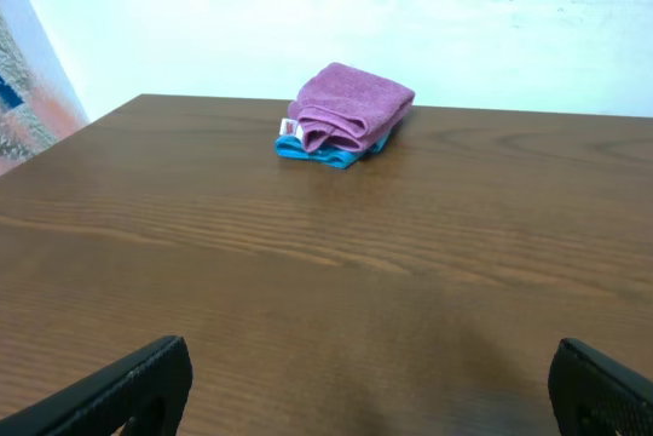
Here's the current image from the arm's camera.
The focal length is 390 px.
Please check if the fingers are aligned to the blue cloth near (x=333, y=156) within 4 centimeters. Answer yes or no. -> no
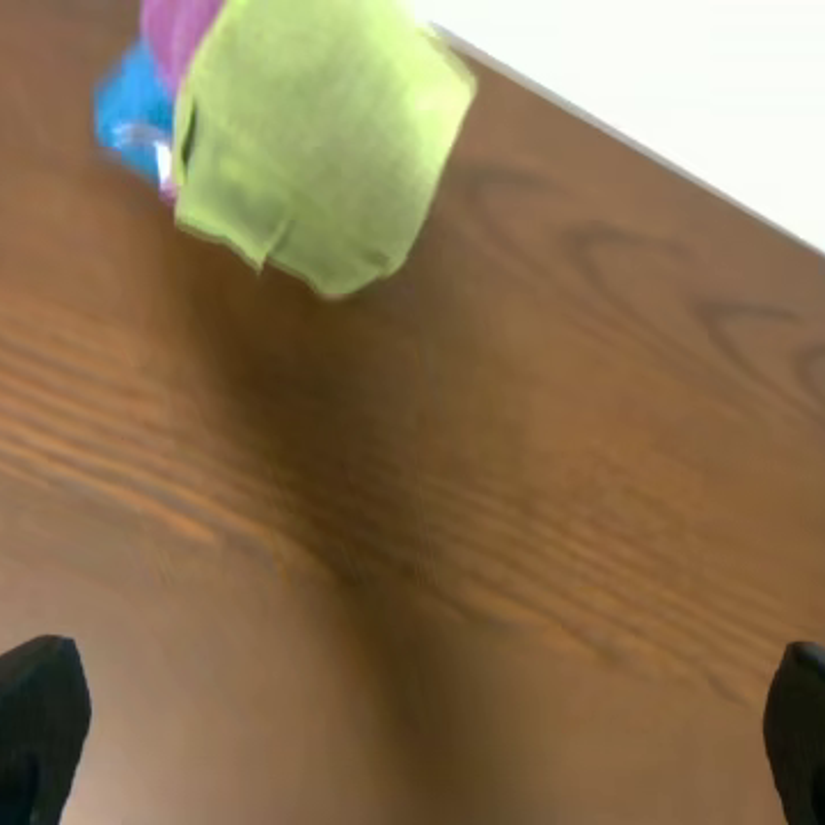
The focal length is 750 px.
Please check if the fingers are aligned to the green cloth near (x=326, y=92) within 4 centimeters. Answer yes or no. -> no
